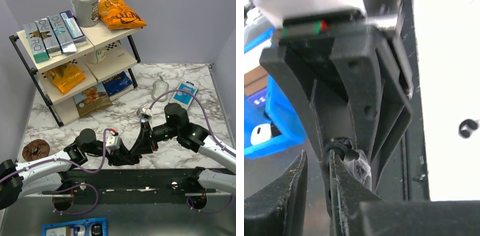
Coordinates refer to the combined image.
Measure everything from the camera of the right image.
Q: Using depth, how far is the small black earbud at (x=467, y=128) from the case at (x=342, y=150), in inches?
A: The real-world distance between the small black earbud at (x=467, y=128) and the case at (x=342, y=150) is approximately 9.6 in.
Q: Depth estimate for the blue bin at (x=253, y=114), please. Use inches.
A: Looking through the camera, the blue bin at (x=253, y=114) is about 22.3 in away.
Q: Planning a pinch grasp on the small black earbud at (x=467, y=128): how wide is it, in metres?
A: A gripper closing on the small black earbud at (x=467, y=128) needs an opening of about 0.028 m.
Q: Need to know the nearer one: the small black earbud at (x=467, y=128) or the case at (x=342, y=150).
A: Weighing the small black earbud at (x=467, y=128) against the case at (x=342, y=150) for camera distance, the nearer is the case.
